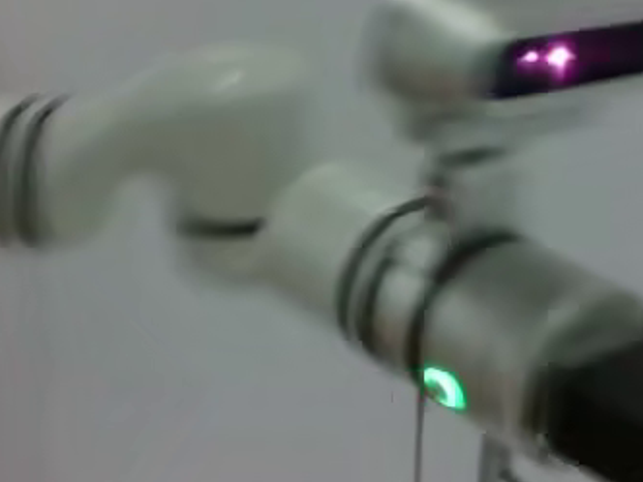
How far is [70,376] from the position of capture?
2.439 feet

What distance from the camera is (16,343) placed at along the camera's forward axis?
73.9cm

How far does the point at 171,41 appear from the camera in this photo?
29.13 inches

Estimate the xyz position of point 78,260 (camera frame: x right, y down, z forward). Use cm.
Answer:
(-15.1, 1.2, 74.0)

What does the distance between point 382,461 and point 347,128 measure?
0.22 metres

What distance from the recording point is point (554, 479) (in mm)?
778

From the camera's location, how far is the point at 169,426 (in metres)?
0.75

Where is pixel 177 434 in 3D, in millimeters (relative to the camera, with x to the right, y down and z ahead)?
(-91, 123, 751)

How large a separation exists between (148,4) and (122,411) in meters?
0.26

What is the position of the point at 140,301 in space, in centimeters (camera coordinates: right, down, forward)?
(-11.4, 3.8, 74.5)

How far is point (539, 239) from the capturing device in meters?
0.77

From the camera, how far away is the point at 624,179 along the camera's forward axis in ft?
2.53

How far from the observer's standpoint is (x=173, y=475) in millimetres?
752

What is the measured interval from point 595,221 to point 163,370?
29.8cm

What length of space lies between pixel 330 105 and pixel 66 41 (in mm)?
168

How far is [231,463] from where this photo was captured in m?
0.76

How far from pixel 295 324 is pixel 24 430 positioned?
0.588 ft

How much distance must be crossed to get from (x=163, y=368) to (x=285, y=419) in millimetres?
84
